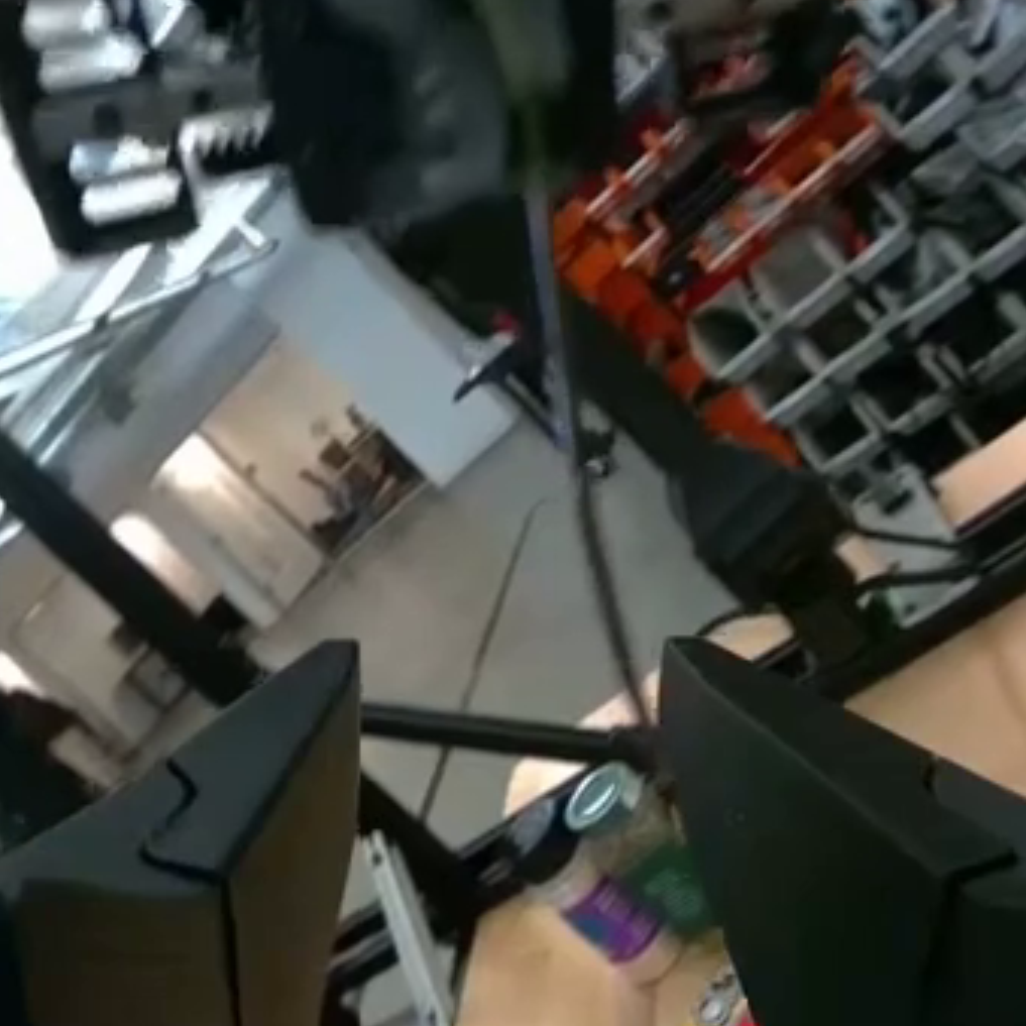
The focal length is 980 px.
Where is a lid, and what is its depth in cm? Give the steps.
Location: (606, 794)
Endpoints: (572, 829), (627, 773)
Apparent span = sqrt((627 - 572)^2 + (829 - 773)^2) = 78 px
True span ≈ 4.3 cm
Distance from the camera = focal length * true span / apparent span = 980 * 4.3 / 78 = 54.0 cm
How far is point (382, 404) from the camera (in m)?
5.246
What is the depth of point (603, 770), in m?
0.552
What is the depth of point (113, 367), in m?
5.069
